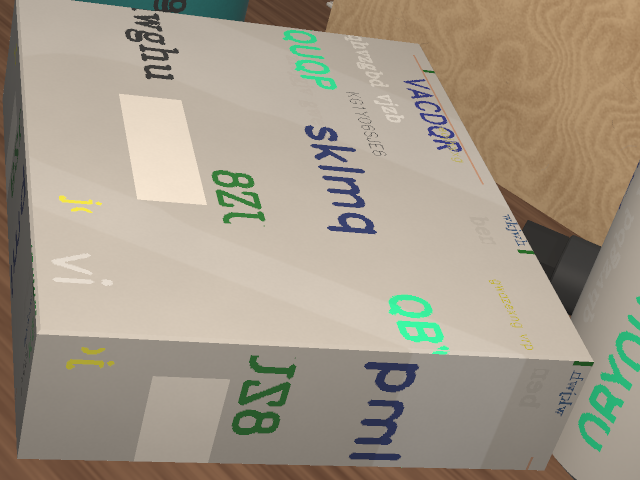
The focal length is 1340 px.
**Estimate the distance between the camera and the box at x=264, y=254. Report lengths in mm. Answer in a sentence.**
The camera sees the box at x=264, y=254 at a depth of 347 mm.

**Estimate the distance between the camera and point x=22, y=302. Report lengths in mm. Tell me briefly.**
The camera sees point x=22, y=302 at a depth of 338 mm.

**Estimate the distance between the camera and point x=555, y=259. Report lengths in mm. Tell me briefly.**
The camera sees point x=555, y=259 at a depth of 430 mm.

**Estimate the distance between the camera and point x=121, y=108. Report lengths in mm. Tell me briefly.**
The camera sees point x=121, y=108 at a depth of 390 mm.

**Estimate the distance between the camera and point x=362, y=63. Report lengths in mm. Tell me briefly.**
The camera sees point x=362, y=63 at a depth of 452 mm.

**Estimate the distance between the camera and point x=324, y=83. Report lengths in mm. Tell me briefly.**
The camera sees point x=324, y=83 at a depth of 434 mm.

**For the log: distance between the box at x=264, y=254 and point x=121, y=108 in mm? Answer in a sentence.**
The straight-line distance between the box at x=264, y=254 and point x=121, y=108 is 74 mm.

